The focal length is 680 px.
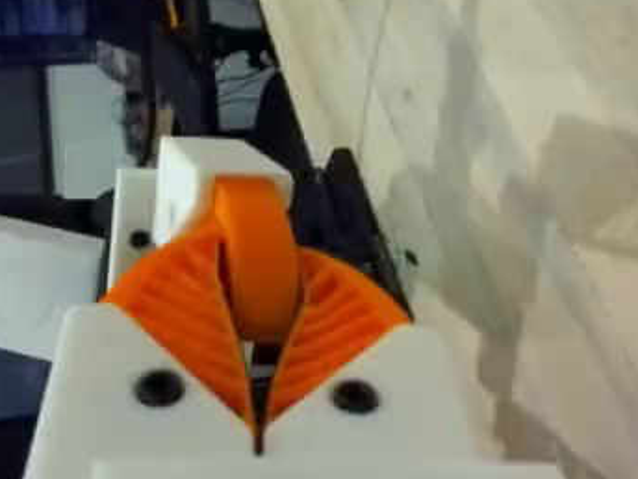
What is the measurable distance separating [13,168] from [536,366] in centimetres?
250.9

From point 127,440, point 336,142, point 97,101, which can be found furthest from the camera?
point 97,101

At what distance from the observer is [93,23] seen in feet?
6.670

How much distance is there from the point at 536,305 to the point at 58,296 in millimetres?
215

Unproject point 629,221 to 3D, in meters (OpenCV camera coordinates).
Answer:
(0.116, -0.007, 0.273)

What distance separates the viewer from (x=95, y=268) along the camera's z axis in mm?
282

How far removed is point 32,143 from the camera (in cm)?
254.0

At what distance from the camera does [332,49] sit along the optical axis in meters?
0.507

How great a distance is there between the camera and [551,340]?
1.052 feet

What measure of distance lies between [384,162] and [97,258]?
22.4cm

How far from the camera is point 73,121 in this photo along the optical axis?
2.484 m

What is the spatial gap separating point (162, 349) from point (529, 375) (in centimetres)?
23.3

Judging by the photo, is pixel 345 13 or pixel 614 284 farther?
pixel 345 13

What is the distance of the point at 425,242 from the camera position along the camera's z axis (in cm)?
41.3

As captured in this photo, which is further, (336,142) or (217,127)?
(217,127)

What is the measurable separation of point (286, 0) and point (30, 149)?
2228mm

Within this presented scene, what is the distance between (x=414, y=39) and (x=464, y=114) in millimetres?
66

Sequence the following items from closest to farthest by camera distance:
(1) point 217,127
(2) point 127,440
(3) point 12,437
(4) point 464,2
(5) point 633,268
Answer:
(2) point 127,440, (5) point 633,268, (4) point 464,2, (1) point 217,127, (3) point 12,437

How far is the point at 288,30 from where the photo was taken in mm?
593

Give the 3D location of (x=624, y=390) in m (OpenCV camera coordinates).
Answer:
(0.119, 0.059, 0.286)

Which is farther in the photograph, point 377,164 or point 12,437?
point 12,437

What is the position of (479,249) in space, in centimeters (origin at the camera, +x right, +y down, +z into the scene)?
(8.2, 0.5, 36.4)

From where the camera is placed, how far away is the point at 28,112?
2589mm
